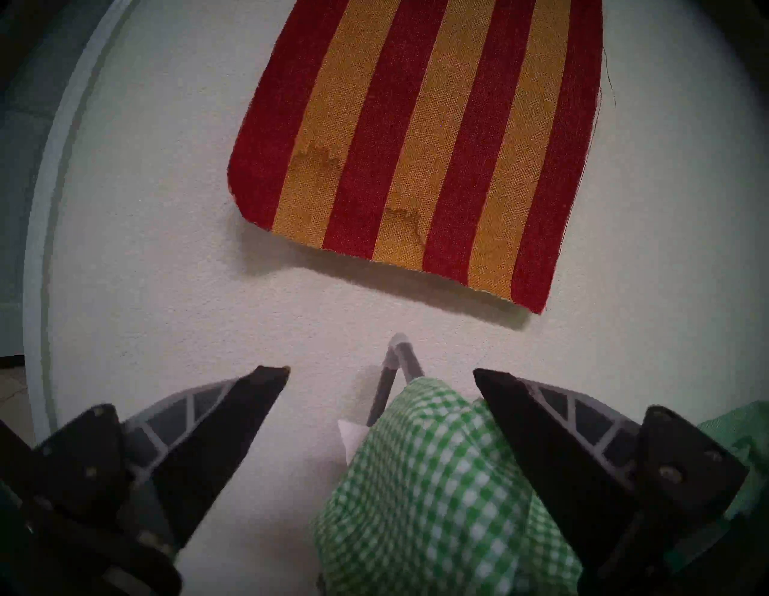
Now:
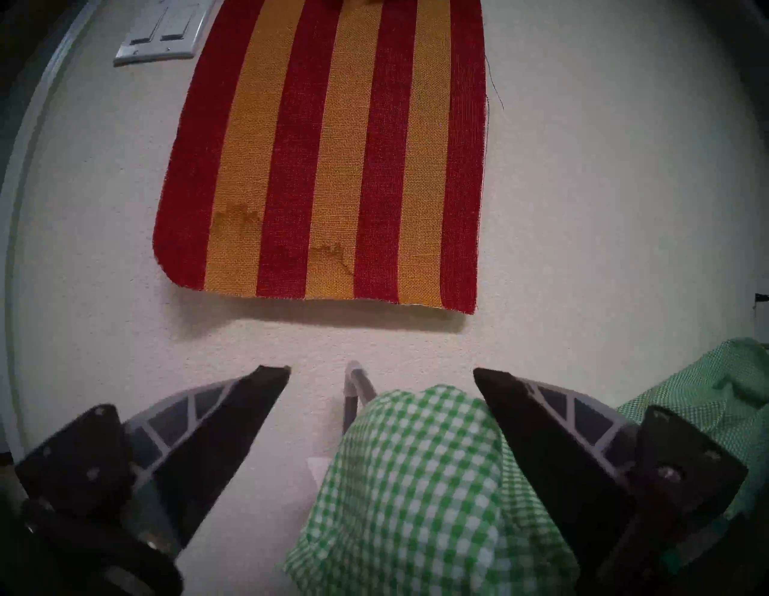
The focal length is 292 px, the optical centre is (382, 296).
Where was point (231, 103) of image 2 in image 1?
[330, 41]
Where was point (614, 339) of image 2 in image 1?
[665, 372]
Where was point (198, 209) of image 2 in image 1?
[279, 145]
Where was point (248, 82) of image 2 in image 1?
[352, 24]
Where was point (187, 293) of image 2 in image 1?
[253, 229]
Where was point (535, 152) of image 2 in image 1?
[633, 159]
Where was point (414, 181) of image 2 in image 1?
[507, 159]
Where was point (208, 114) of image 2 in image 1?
[305, 48]
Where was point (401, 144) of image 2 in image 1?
[501, 118]
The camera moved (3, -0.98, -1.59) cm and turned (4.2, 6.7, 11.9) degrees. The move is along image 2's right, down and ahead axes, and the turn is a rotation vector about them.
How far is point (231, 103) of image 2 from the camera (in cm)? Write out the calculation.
In image 1: (330, 41)
Lens distortion: too large to triangulate
Depth ≈ 27.8 cm
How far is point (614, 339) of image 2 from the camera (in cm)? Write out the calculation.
In image 1: (665, 372)
Lens distortion: too large to triangulate
Depth ≈ 41.2 cm
